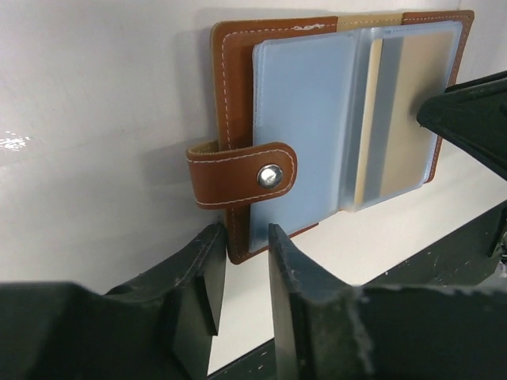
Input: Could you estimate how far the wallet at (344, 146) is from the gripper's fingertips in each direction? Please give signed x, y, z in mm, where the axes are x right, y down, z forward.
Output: (48, -39, 3)
